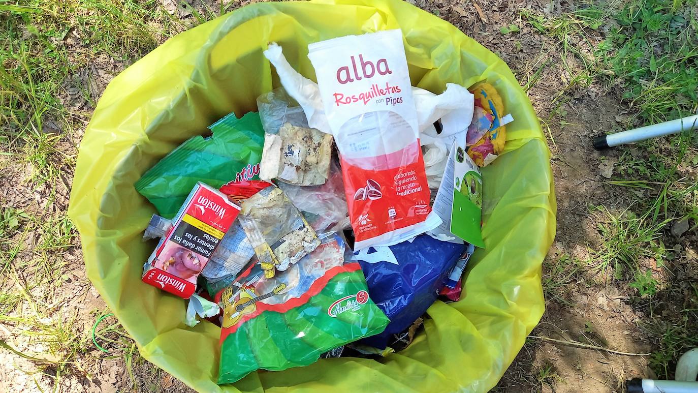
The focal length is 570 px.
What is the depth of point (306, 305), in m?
0.53
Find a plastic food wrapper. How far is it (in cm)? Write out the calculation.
Location: (375, 134)
Edge pixels: (354, 36), (398, 241)
Span in the image = √((398 - 354)² + (241 - 36)²) = 210 px
Physical span ≈ 19.3 cm
Distance from the camera = focal length × physical span / span in the image = 570 × 19.3 / 210 = 52.4 cm
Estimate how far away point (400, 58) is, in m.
0.52
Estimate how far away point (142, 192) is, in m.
0.51
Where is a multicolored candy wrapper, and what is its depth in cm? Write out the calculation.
Location: (296, 312)
Edge pixels: (220, 347), (364, 280)
Span in the image = √((364 - 220)² + (347 - 280)²) = 159 px
Physical span ≈ 14.5 cm
Distance from the camera = focal length × physical span / span in the image = 570 × 14.5 / 159 = 52.0 cm
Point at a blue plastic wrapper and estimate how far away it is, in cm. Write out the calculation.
Location: (406, 279)
Edge pixels: (360, 342), (437, 240)
Span in the image = √((437 - 360)² + (342 - 240)²) = 128 px
Physical span ≈ 12.5 cm
Distance from the camera = focal length × physical span / span in the image = 570 × 12.5 / 128 = 55.7 cm
